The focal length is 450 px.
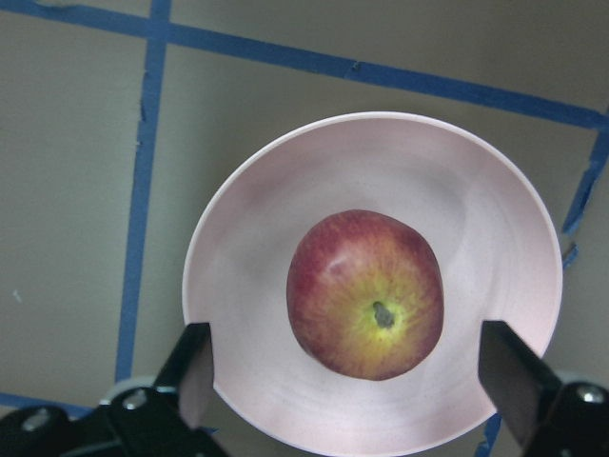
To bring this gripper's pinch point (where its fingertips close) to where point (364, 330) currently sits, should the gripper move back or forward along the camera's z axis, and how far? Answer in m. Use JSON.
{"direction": "forward", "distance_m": 0.023}

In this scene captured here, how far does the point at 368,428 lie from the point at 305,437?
3.8cm

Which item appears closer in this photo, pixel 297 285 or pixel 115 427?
pixel 115 427

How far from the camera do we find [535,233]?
8.83 inches

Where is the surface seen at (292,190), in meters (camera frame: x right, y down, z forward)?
(-0.010, -0.019, 0.232)

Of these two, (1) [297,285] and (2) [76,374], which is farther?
(2) [76,374]

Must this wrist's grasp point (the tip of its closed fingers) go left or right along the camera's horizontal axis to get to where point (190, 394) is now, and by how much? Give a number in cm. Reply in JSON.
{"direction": "left", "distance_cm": 4.4}

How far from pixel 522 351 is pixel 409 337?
0.065 m

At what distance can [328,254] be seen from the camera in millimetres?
187

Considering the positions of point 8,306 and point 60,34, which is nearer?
point 60,34

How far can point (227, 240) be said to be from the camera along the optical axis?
234mm

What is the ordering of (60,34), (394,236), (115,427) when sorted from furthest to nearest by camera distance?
(60,34) → (394,236) → (115,427)

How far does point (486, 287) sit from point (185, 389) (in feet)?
0.621

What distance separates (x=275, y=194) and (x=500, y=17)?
0.141 meters

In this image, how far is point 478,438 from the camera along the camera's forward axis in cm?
29.0

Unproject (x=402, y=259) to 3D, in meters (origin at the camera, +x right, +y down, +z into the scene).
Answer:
(0.037, 0.013, 0.182)

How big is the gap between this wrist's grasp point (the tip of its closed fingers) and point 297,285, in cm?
4.1

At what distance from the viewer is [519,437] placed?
118 millimetres

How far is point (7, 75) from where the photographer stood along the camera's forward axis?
8.88 inches

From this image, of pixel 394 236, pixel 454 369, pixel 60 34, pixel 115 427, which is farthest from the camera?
pixel 454 369

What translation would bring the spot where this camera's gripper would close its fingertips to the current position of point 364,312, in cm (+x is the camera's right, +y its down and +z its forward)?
(1.0, -0.4, 2.2)

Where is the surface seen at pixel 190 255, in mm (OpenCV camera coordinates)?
(-61, 14, 222)

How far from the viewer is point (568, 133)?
23.2cm

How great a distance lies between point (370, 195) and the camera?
0.776 feet

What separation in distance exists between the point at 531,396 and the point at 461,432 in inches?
6.47

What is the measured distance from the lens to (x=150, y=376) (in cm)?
27.7

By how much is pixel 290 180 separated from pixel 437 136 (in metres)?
0.075
